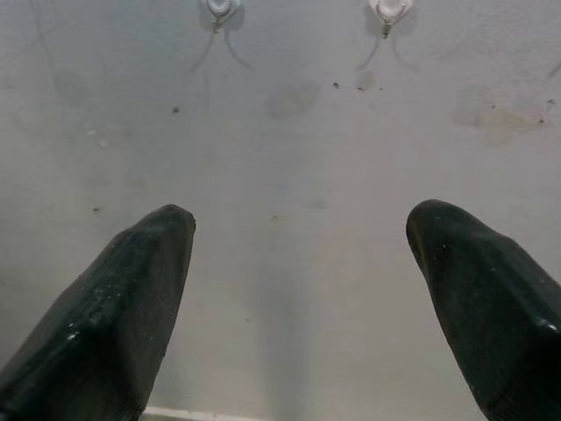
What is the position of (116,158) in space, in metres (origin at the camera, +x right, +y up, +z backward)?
(-0.265, 0.073, -0.576)

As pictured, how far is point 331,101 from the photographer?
489 mm

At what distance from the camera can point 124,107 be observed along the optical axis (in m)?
0.54

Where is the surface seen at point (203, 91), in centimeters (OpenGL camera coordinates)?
(-10.9, 15.9, -50.8)

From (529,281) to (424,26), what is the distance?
1.502ft

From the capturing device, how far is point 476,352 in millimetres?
72

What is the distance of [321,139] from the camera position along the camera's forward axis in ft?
1.68

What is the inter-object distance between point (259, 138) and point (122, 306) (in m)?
0.48

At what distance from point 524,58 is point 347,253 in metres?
0.35

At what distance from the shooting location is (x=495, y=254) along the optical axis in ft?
0.23

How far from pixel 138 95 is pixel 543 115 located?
551 millimetres

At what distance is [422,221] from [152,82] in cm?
50.5

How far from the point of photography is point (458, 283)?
0.08 metres

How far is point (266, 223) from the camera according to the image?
58.3cm

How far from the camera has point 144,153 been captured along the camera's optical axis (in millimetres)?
564

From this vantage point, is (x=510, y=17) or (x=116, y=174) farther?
(x=116, y=174)

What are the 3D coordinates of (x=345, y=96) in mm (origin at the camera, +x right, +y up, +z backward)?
(88, 144, -484)

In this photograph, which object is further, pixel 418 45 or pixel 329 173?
pixel 329 173

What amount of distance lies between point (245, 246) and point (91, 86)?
13.35 inches

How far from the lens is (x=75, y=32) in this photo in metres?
0.50

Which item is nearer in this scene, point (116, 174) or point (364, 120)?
point (364, 120)
